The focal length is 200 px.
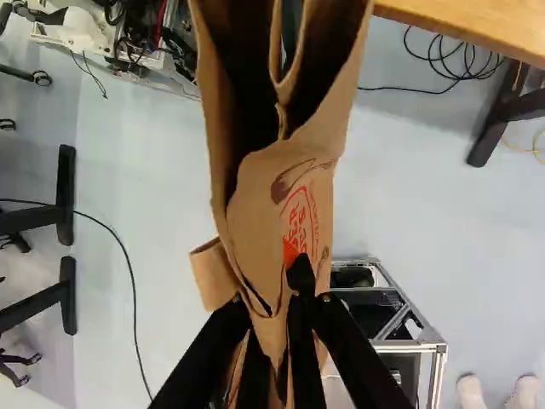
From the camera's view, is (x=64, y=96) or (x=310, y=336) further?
(x=64, y=96)

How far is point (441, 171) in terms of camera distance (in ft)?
2.962

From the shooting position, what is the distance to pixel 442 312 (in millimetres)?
1032

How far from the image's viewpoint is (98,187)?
1131mm

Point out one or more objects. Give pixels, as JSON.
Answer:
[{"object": "bag", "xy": [295, 183]}]

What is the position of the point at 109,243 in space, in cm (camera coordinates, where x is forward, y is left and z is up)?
(118.8, 101.0, -18.2)

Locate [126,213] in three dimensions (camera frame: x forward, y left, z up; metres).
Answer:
(1.140, 0.869, -0.005)

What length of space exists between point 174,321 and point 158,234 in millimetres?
561

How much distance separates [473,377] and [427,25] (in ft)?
5.413

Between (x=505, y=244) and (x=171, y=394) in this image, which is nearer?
(x=171, y=394)

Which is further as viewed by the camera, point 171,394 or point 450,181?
point 450,181

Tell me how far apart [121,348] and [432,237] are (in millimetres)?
2005

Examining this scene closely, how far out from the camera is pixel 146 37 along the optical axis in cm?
54.6

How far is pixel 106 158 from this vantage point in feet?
3.580

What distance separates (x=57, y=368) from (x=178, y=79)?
228.0 cm

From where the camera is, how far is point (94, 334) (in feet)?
4.399

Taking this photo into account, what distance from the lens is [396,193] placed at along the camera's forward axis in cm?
94.5

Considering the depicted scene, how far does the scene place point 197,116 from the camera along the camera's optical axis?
0.981 meters
